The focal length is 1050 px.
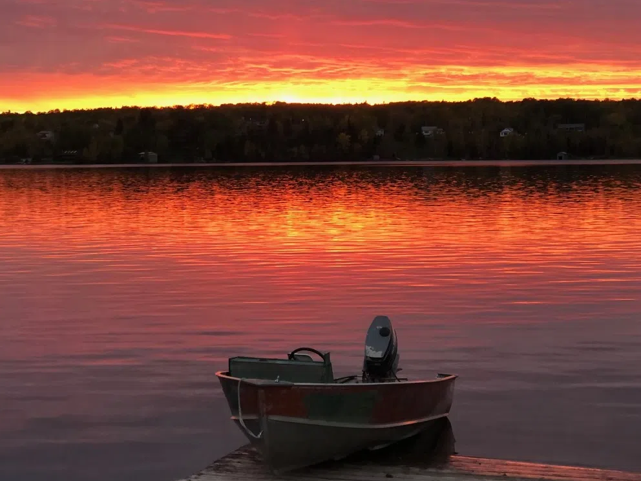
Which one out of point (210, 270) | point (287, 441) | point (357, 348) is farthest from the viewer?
point (210, 270)

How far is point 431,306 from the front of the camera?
119ft

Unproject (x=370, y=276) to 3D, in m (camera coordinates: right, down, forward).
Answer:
(2.15, 1.54, 45.10)

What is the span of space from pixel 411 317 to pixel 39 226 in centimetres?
4927

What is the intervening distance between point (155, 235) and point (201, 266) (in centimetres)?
1877

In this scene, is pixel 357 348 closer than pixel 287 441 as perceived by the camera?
No

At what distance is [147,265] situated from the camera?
5082cm

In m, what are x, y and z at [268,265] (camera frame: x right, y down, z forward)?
(-2.48, 1.19, 50.20)

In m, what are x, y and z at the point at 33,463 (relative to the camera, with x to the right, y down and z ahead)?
(-5.11, 3.96, 18.78)

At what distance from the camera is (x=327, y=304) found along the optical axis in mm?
37008

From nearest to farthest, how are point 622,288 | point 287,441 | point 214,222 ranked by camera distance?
point 287,441
point 622,288
point 214,222

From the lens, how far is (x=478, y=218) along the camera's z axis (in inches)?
3076

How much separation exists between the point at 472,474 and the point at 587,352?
1432 cm

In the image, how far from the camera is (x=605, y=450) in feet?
62.9

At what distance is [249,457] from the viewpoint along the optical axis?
15809 millimetres

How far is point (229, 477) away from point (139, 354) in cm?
1404

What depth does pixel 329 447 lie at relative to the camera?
1533cm

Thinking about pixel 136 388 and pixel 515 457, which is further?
pixel 136 388

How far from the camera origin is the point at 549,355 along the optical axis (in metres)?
27.7

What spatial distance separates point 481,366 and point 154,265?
89.1 ft

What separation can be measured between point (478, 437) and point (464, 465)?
184 inches

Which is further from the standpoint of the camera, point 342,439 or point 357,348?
point 357,348

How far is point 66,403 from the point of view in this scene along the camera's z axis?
22907 millimetres
